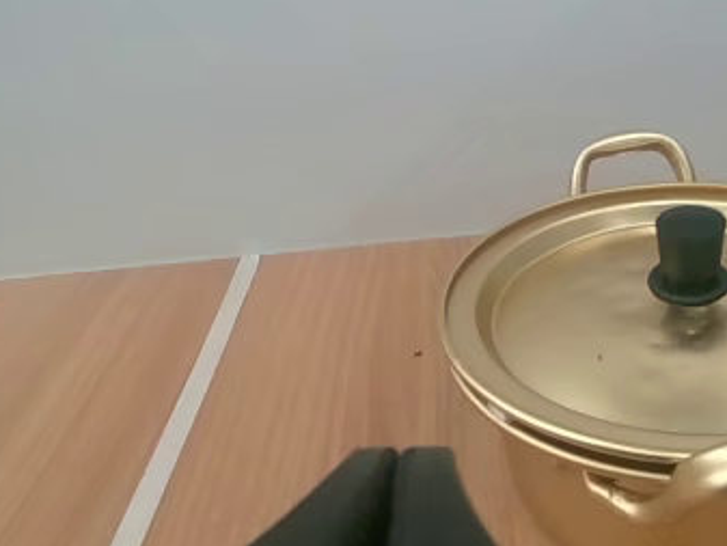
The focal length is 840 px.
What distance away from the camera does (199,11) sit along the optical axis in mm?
455

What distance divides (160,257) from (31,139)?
95mm

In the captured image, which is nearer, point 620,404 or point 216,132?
point 620,404

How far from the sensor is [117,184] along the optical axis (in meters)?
0.515

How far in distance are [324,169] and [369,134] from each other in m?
0.035

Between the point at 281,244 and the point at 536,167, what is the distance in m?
0.160

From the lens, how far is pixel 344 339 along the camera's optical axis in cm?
42.6

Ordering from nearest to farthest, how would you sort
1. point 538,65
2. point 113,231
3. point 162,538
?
point 162,538 < point 538,65 < point 113,231

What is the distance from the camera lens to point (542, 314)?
28.2 cm

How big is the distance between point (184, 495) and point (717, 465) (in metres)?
0.225

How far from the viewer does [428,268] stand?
47.5 cm

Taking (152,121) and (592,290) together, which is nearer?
(592,290)

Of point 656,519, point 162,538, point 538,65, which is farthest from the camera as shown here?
point 538,65

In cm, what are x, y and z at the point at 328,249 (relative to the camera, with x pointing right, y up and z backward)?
(-1.9, 1.4, -51.9)

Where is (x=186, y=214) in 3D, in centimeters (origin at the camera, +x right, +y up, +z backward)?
(-10.2, 3.4, -52.0)

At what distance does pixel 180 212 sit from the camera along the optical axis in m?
0.519

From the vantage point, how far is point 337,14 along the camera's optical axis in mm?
445

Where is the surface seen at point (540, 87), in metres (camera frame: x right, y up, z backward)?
(0.096, 0.100, -0.448)

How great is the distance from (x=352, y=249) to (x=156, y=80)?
0.463 feet

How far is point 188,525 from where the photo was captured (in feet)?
1.086

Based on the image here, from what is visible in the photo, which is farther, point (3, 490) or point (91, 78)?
point (91, 78)

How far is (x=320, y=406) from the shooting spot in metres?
0.382

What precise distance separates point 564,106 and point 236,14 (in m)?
0.178
